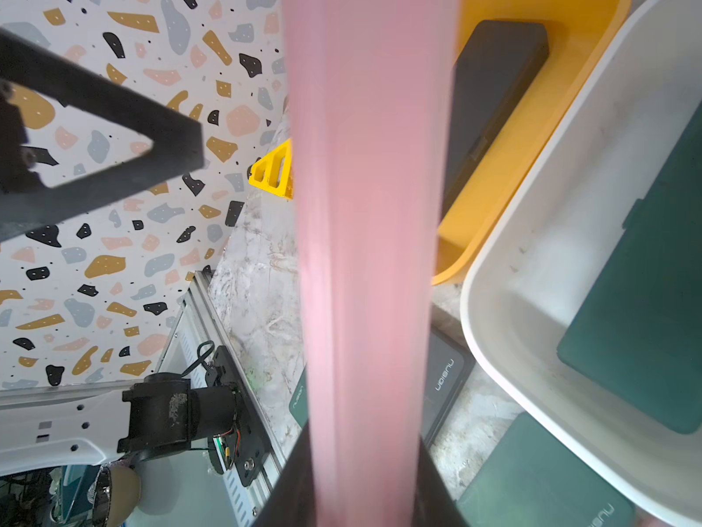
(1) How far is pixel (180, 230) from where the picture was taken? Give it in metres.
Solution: About 0.611 m
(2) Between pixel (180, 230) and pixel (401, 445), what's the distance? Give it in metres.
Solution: About 0.666 m
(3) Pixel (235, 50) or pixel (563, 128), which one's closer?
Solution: Pixel (563, 128)
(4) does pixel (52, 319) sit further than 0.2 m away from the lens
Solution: Yes
